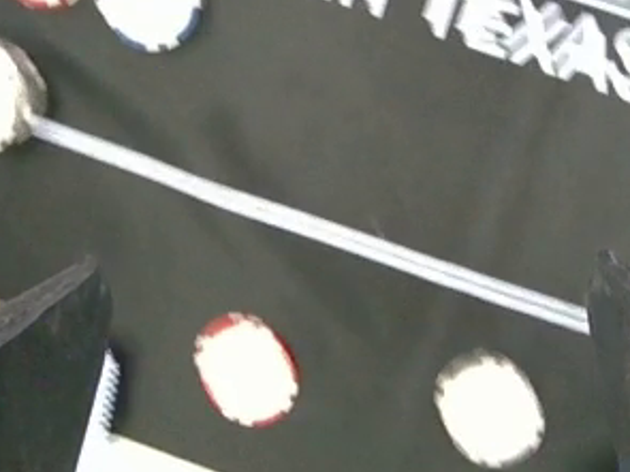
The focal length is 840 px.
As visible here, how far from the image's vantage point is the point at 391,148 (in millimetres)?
343

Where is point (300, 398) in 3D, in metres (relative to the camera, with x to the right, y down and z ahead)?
(-0.006, 0.070, 0.370)

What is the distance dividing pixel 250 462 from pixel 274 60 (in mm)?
175

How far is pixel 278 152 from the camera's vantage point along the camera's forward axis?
0.351 m

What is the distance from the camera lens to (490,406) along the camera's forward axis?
0.348 m

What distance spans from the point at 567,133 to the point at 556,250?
4.9 centimetres

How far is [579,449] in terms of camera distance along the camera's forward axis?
1.165ft

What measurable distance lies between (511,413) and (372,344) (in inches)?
2.52

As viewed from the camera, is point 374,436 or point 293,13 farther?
point 374,436

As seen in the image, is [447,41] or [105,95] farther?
[105,95]

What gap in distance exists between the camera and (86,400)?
0.467 ft

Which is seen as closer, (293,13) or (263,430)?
(293,13)

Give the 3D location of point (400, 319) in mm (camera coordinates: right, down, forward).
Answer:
(37, 35, 357)

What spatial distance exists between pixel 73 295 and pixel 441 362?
9.58 inches

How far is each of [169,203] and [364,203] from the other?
0.273 feet

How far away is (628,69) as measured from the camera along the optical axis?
0.322 m

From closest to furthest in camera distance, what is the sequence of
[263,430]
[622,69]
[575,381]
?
1. [622,69]
2. [575,381]
3. [263,430]

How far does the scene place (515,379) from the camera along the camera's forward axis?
0.345 m

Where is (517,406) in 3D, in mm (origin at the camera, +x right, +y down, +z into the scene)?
(84, 70, 346)

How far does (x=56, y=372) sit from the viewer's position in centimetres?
12.9

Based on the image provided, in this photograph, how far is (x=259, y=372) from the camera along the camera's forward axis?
1.194 ft

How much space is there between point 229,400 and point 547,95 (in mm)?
185

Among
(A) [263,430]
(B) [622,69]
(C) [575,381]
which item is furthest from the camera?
(A) [263,430]
